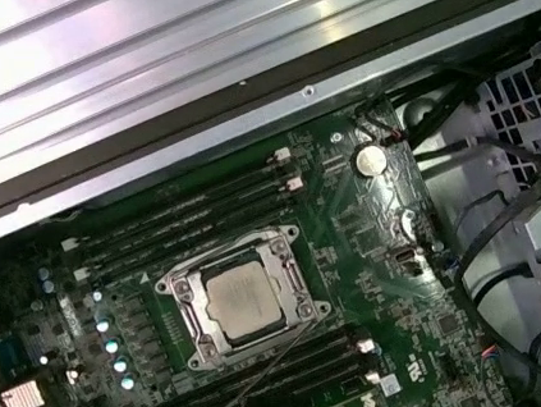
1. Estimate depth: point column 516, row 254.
approximately 0.372 m
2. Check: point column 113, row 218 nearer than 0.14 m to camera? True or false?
false
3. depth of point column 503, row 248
approximately 0.372 m
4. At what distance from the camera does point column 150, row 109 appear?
approximately 0.358 m
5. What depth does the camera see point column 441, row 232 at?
approximately 0.353 m
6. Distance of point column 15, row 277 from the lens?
approximately 0.327 m
